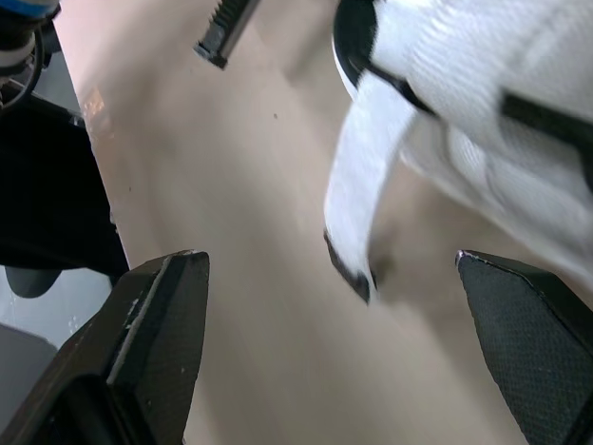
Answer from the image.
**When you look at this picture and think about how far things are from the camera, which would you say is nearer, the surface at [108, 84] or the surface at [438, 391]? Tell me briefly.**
The surface at [438, 391], I think.

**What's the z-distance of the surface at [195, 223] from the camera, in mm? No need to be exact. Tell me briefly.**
Around 194 mm.

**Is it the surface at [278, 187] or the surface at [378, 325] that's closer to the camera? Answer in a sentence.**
The surface at [378, 325] is nearer.

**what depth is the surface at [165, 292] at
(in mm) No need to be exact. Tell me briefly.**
Close to 71 mm.

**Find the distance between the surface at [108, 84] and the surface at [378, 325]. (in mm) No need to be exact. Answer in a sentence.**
They're about 267 mm apart.

